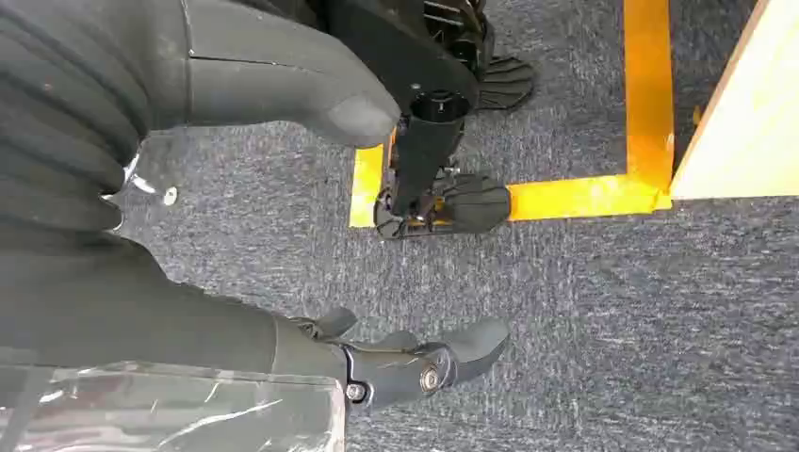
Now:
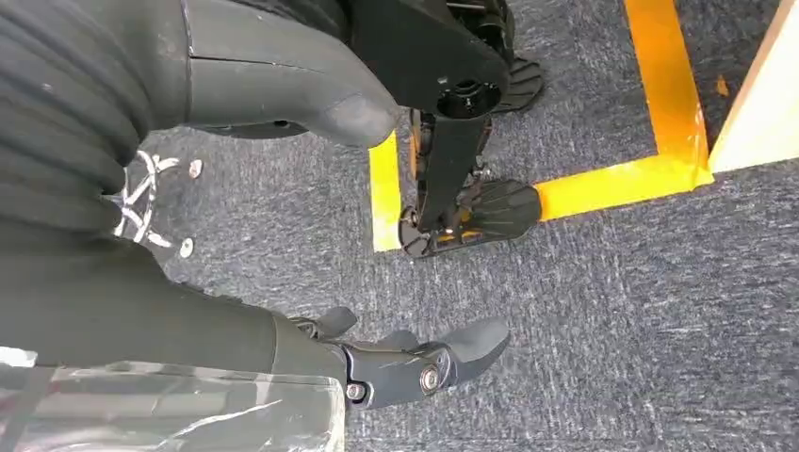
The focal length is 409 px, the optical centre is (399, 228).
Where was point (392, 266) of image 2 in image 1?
[364, 243]
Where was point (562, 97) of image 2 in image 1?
[548, 103]
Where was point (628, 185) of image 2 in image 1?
[594, 198]
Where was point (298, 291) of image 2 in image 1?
[272, 254]
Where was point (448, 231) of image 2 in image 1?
[420, 218]
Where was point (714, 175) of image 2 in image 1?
[672, 201]
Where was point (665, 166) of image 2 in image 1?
[631, 186]
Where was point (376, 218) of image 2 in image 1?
[355, 195]
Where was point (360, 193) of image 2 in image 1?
[344, 167]
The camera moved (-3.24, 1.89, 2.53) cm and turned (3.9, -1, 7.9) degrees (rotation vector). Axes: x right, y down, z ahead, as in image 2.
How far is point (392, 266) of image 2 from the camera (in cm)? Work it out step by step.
In image 1: (364, 243)
Lens distortion: small
Corrected for the turn = (364, 243) rotated by (-3.9, 1, -7.9) degrees = (375, 275)
Parallax in x = 375 - 392 = -17 px
Pixels from centre = 375 - 399 = -24 px
Depth = (focal length * move right - pixels from centre * move ahead) / parallax = (409 * (-3.24) - (-24) * 2.53) / (-17) = (-1325.16 - (-60.72)) / (-17) = -1264.44 / (-17) = 74.4 cm
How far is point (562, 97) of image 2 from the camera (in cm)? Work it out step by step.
In image 1: (548, 103)
Lens distortion: small
Corrected for the turn = (548, 103) rotated by (-3.9, 1, -7.9) degrees = (537, 113)
Parallax in x = 537 - 562 = -25 px
Pixels from centre = 537 - 399 = 138 px
Depth = (focal length * move right - pixels from centre * move ahead) / parallax = (409 * (-3.24) - 138 * 2.53) / (-25) = (-1325.16 - 349.14) / (-25) = -1674.3 / (-25) = 67.0 cm
